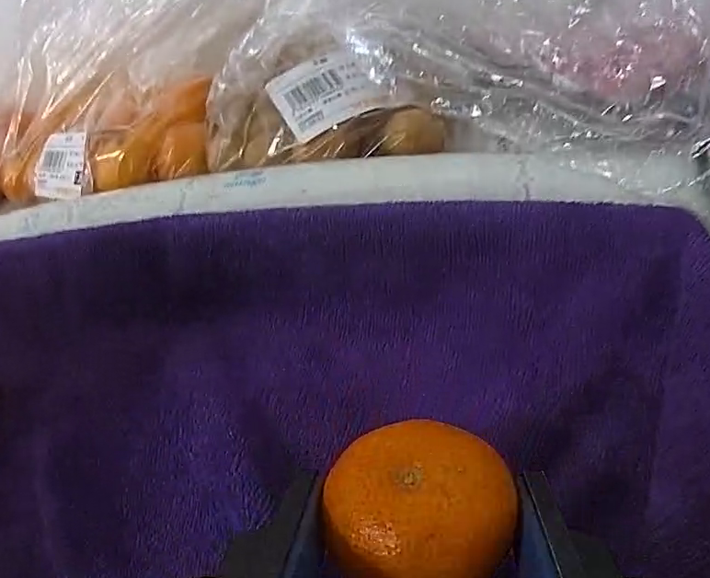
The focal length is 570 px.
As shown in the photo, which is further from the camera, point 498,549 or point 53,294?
point 53,294

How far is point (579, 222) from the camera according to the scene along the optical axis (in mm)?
146

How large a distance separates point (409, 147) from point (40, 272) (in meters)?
0.155

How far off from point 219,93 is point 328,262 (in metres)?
0.124

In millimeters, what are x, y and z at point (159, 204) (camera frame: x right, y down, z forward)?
(-72, -32, 200)

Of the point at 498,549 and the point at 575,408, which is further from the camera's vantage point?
the point at 575,408

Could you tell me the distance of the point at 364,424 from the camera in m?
0.148

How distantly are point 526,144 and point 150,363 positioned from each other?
143 millimetres

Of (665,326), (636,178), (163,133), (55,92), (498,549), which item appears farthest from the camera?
(55,92)

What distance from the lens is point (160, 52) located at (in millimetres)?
274

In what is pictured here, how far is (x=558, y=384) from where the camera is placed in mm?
138

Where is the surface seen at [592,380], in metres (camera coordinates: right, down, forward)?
(0.061, 0.023, 0.136)

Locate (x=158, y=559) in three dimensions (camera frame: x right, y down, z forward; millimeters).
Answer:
(-55, 71, 135)

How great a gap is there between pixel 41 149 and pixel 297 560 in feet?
0.988

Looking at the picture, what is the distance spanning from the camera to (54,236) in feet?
0.670

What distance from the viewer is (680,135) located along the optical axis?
145 mm

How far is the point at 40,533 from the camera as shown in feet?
0.487

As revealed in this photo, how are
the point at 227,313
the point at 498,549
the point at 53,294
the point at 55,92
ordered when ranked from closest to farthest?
the point at 498,549
the point at 227,313
the point at 53,294
the point at 55,92

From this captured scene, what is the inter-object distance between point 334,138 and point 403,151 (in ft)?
0.091

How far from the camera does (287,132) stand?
22.2cm

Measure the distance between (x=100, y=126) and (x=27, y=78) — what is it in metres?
0.101

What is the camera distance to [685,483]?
100 mm

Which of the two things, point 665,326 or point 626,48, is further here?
point 626,48
